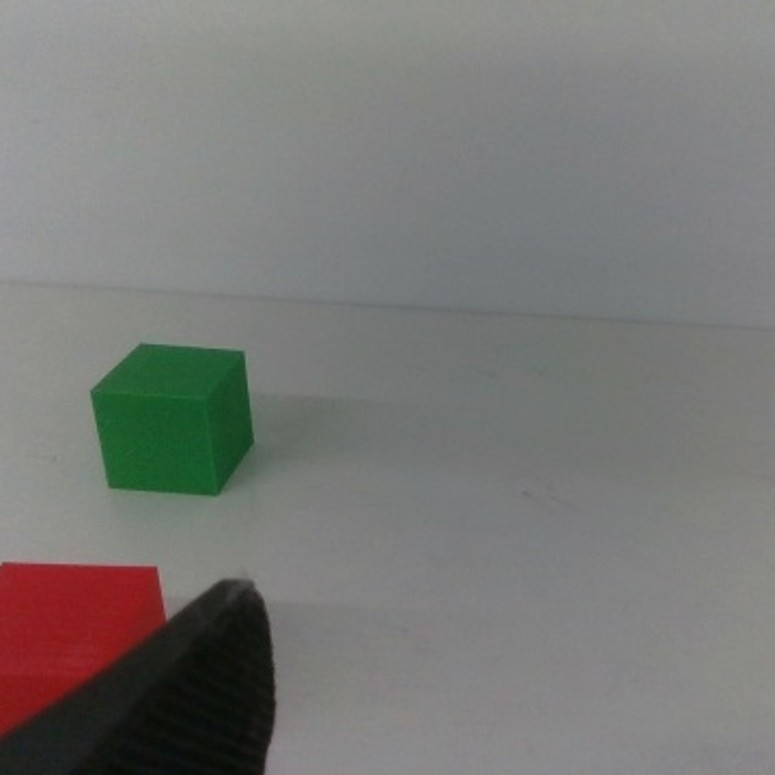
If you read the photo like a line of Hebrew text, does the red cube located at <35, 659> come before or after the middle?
after
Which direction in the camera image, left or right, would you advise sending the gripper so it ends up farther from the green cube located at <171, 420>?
right
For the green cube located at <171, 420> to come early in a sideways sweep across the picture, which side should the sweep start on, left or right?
left
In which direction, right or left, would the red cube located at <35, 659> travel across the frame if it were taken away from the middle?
left
